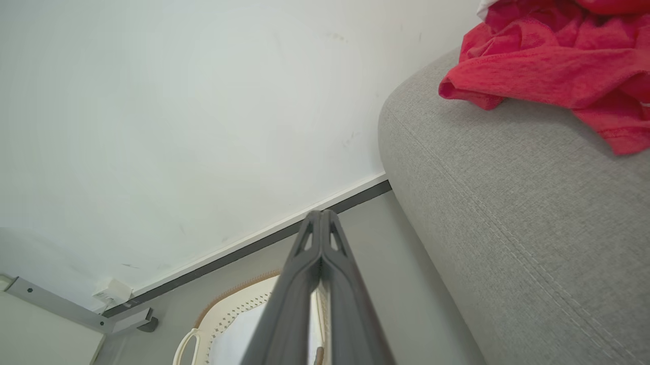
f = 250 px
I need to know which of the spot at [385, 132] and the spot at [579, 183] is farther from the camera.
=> spot at [385, 132]
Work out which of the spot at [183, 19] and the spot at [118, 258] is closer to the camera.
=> spot at [183, 19]
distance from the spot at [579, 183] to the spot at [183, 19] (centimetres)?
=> 61.4
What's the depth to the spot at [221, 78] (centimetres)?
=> 51.2
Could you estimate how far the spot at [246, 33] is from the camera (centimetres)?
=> 46.9
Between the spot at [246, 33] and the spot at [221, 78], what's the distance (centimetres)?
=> 10.3
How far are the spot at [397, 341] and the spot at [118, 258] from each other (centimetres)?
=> 89.3
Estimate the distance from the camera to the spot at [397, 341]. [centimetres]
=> 45.8
